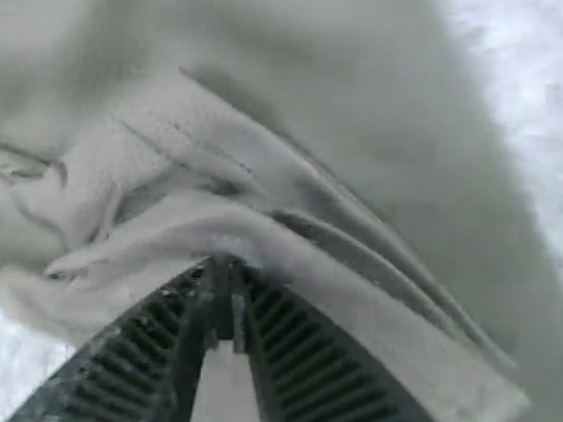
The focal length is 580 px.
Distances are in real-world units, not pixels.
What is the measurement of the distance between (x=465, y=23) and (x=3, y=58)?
0.107 meters

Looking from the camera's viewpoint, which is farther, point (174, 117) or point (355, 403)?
point (174, 117)

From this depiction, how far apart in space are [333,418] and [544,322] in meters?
0.103

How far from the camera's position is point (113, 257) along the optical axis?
14.8cm

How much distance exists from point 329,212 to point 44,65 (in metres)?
0.077

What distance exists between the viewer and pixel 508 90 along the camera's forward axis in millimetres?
144

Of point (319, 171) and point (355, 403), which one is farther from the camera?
point (319, 171)

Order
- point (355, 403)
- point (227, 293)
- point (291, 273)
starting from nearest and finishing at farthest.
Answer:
point (355, 403) < point (227, 293) < point (291, 273)

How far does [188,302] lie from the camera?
0.117 meters

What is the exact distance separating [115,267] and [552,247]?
4.60 inches

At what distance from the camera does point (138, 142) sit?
14.0 centimetres

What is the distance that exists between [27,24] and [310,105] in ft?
0.221

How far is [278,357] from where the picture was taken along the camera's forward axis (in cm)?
10.4

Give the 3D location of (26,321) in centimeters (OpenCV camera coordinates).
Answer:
(-7.0, 3.0, 15.5)

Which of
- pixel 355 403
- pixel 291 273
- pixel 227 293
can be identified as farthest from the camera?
pixel 291 273

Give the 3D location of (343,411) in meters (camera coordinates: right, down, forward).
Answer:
(0.010, 0.031, 0.091)

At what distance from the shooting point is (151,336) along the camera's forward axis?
0.351 feet

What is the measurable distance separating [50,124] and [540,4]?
0.118 meters

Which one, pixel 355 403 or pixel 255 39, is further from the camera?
pixel 255 39

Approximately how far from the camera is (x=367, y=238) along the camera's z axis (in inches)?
5.92

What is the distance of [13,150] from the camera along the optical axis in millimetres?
143

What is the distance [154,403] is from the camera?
91 mm

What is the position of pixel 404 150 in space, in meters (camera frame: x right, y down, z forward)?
(0.031, -0.015, 0.146)
